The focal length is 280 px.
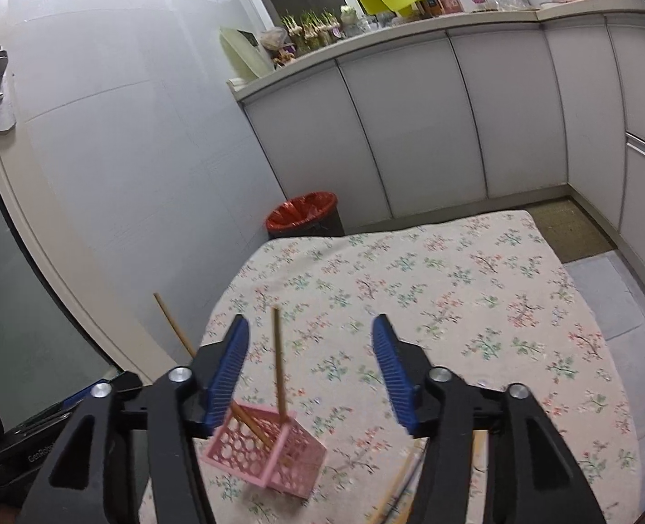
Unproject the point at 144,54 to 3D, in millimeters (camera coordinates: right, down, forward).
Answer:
(-503, -587, 503)

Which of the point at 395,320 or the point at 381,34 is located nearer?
the point at 395,320

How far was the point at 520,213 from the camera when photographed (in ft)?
1.46

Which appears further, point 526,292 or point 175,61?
point 175,61

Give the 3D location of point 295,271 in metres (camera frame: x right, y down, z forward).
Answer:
(-0.054, 0.019, 0.566)

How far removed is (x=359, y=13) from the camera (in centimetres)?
104.6

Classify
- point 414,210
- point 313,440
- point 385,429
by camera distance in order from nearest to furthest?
point 313,440, point 385,429, point 414,210

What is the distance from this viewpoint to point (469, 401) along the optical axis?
0.07m

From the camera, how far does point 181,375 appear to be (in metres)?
0.07

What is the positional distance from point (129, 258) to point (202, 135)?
1.479 ft

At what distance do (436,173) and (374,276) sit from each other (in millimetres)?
665

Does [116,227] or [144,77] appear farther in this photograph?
[144,77]

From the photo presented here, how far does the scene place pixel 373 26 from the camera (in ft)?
3.55

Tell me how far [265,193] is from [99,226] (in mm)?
659

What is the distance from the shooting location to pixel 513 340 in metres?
0.28

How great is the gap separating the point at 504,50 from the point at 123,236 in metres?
1.24

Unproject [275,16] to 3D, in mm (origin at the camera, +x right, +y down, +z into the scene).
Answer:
(-261, -1445, 1154)

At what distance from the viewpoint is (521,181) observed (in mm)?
856

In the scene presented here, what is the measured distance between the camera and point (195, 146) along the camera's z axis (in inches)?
27.67

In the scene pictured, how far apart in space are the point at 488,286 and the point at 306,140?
0.84m

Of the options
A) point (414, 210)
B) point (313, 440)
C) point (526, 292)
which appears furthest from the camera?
point (414, 210)

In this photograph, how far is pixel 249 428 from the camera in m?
0.26

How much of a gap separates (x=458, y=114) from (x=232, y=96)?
32.57 inches
